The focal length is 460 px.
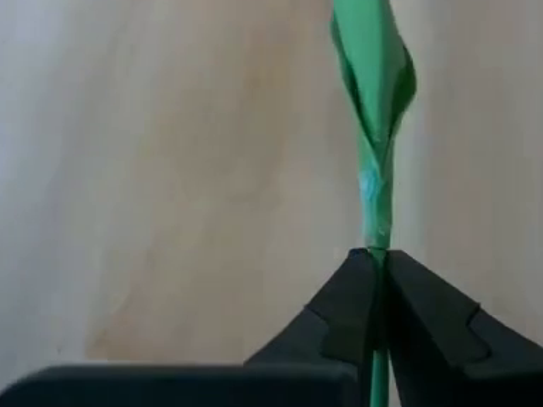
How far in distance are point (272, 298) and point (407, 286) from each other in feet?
0.16

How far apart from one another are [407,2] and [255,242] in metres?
0.10

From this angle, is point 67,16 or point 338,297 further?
point 67,16

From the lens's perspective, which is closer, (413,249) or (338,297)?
(338,297)

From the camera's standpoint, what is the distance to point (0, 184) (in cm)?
14.1

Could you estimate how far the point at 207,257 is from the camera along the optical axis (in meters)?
0.13

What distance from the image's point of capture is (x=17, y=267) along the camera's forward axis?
13.4 centimetres

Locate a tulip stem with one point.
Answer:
(375,207)

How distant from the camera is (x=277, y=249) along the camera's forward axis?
12.8 centimetres

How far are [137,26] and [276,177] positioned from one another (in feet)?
0.23

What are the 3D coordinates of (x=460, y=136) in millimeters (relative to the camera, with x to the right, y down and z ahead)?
(57, -20, 131)

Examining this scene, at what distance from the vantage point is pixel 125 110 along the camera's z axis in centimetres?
14.5

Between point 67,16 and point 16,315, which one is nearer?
point 16,315

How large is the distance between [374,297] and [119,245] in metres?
0.08

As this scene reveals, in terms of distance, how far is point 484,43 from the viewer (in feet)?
0.46

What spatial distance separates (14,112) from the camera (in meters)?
0.15

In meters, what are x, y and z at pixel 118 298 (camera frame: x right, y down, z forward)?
(-0.040, 0.025, 0.128)

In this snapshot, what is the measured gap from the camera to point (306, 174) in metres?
0.13
